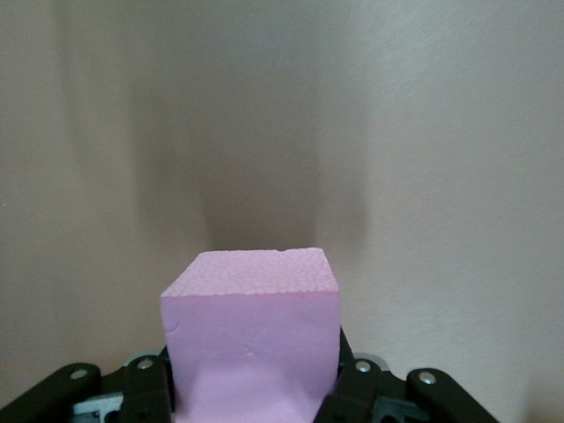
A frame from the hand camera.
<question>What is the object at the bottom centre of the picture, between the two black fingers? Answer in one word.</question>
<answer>Block</answer>
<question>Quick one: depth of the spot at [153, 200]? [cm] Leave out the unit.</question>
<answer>22.7</answer>
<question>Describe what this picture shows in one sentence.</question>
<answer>A pink foam-like block sits between the black fingers of a gripper, in front of a plain, pale surface with soft shadows on it.</answer>
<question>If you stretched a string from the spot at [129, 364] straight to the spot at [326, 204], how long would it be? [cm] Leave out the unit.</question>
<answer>13.4</answer>
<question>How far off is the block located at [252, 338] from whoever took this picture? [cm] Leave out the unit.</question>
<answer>11.1</answer>
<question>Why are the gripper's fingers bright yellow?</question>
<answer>They aren't yellow; they're black.</answer>
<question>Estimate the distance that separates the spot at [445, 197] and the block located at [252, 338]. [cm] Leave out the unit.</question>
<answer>14.5</answer>
